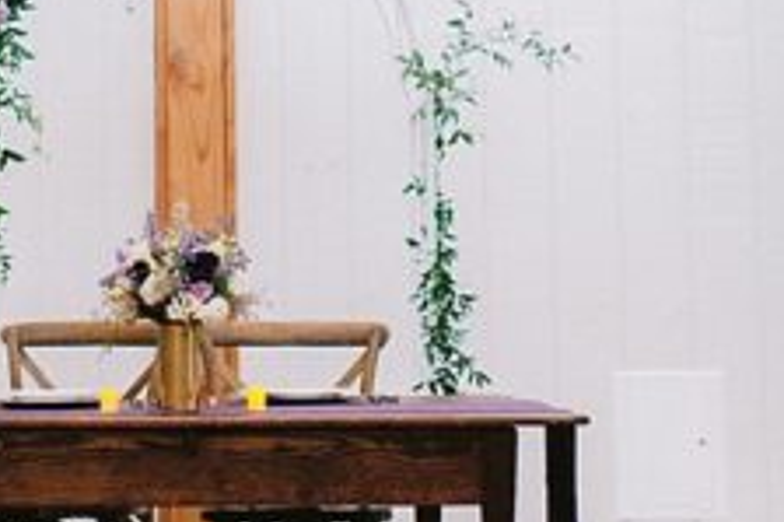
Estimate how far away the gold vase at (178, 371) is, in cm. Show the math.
Edges: (184, 322), (176, 410)
True size ~ 16.6 cm
Size in the image = sqrt((184 - 176)**2 + (410 - 322)**2) = 88 px
Focal length ~ 2320 px
Depth = focal length * true size / size in the image = 2320 * 16.6 / 88 = 437.6 cm
